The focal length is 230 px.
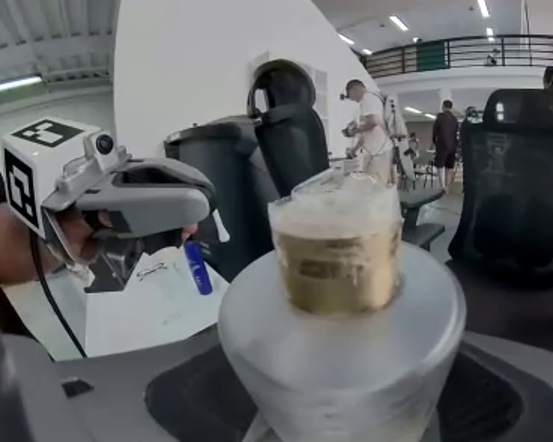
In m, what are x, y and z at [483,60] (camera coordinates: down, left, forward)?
(-3.930, -4.521, 3.164)

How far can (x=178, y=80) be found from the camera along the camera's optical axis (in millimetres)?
1942

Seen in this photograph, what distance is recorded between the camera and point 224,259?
1180 mm

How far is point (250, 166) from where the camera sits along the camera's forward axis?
1075 millimetres

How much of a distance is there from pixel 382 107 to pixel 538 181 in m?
1.750

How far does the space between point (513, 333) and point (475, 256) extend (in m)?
0.404

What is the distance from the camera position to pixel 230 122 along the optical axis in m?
0.995

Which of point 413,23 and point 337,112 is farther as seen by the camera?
point 413,23

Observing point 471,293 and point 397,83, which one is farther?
point 397,83

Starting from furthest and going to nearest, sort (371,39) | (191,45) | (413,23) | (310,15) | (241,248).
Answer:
(371,39) > (413,23) > (310,15) > (191,45) > (241,248)

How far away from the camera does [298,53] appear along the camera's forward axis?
2542mm

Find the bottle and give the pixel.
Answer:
[340, 333]

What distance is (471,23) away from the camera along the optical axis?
2986 mm

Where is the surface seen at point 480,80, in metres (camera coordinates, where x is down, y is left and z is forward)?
(-3.323, -4.344, 3.244)

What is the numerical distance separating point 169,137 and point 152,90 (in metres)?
1.042

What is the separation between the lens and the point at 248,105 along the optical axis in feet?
2.329

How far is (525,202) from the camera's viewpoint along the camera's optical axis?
47.9 cm

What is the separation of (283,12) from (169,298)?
3.240 m
